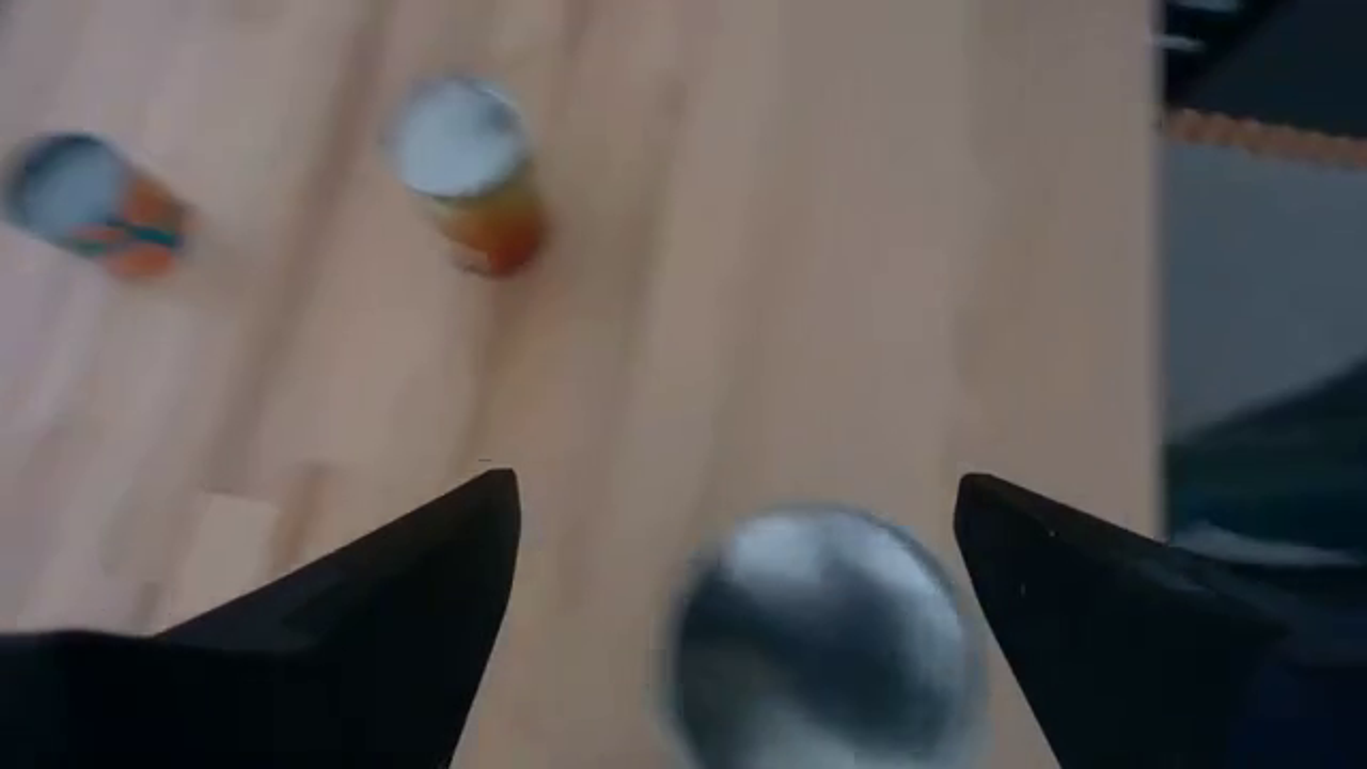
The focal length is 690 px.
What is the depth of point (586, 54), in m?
0.47
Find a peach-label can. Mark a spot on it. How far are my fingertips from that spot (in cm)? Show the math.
Where the fingertips would meet: at (752, 512), depth ≈ 11.0 cm
Peach-label can: at (82, 199), depth ≈ 37.3 cm
Ahead = object depth − fingertip depth = 37.3 − 11.0 = 26.3 cm
Right of the fingertips ≈ -34.1 cm
Down from the fingertips ≈ -12.3 cm
Distance = √(ahead² + right² + down²) = √(26.3² + (-34.1)² + (-12.3)²) = 44.8 cm
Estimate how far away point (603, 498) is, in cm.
39.5
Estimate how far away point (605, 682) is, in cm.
37.1
